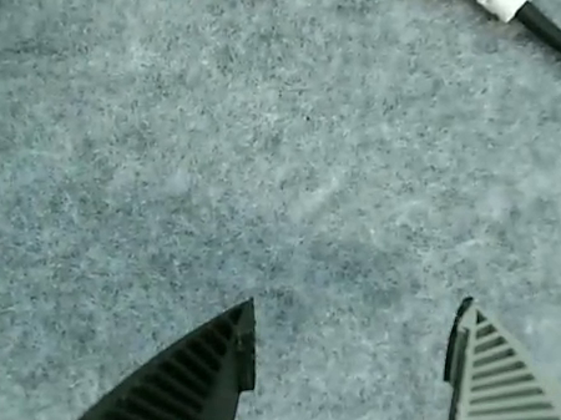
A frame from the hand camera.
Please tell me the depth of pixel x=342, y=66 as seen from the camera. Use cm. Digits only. 14.8
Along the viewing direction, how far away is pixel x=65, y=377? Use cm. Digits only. 15.4
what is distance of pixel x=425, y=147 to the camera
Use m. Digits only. 0.143
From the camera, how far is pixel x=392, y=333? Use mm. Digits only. 141
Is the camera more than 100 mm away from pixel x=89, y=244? Yes
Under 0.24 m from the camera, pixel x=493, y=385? Yes
